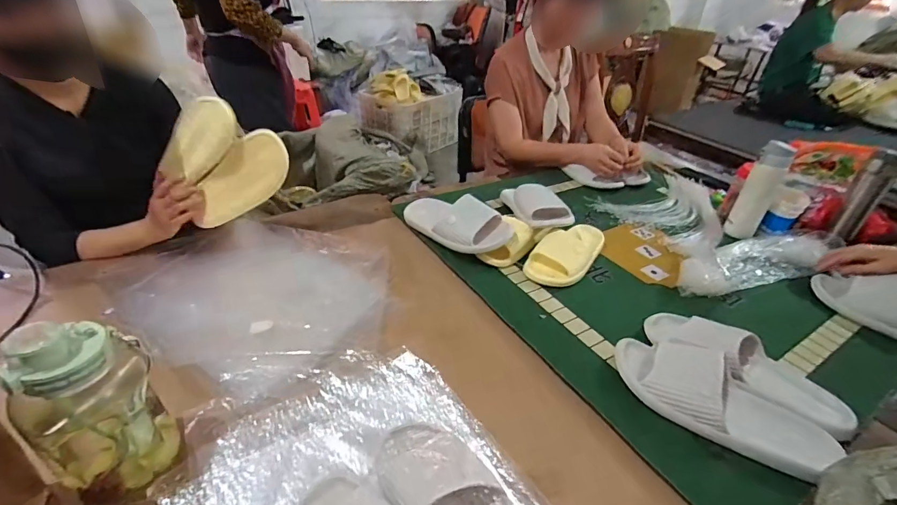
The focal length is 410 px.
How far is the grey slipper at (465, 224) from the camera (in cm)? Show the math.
Edge pixels: (419, 198), (502, 246)
Actual span across the view: about 20.4 cm
Span in pixels = sqrt((502 - 419)^2 + (246 - 198)^2) = 96 px
Distance = focal length * actual span / span in pixels = 410 * 20.4 / 96 = 87.1 cm
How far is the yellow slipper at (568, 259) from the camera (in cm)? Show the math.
Edge pixels: (584, 224), (543, 285)
Actual span across the view: about 15.4 cm
Span in pixels = sqrt((584 - 543)^2 + (285 - 224)^2) = 73 px
Distance = focal length * actual span / span in pixels = 410 * 15.4 / 73 = 86.5 cm
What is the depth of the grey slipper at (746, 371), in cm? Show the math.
Edge pixels: (652, 314), (858, 422)
Actual span across the view: about 35.3 cm
Span in pixels = sqrt((858 - 652)^2 + (422 - 314)^2) = 233 px
Distance = focal length * actual span / span in pixels = 410 * 35.3 / 233 = 62.1 cm
